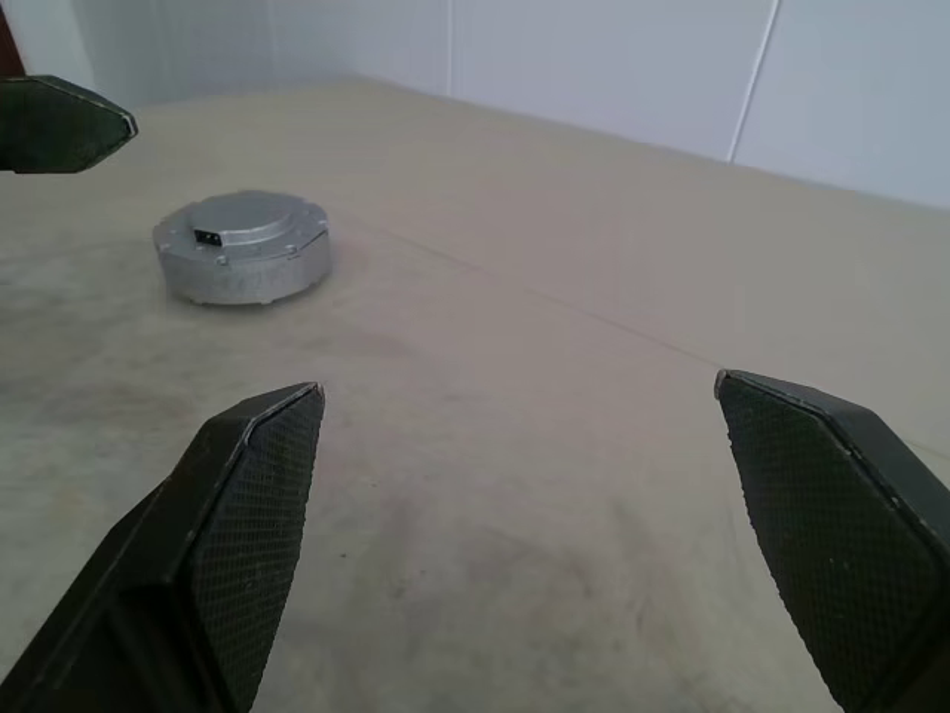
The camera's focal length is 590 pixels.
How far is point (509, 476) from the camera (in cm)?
22.0
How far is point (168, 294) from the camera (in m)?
0.320
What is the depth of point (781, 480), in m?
0.081
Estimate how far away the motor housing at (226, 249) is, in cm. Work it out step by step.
Actual size ≈ 8.7 cm
Opposite edges: (158, 257), (329, 239)
Apparent size = √((329 - 158)² + (257 - 239)²) = 172 px
Distance from the camera = focal length × actual size / apparent size = 590 × 8.7 / 172 = 29.8 cm
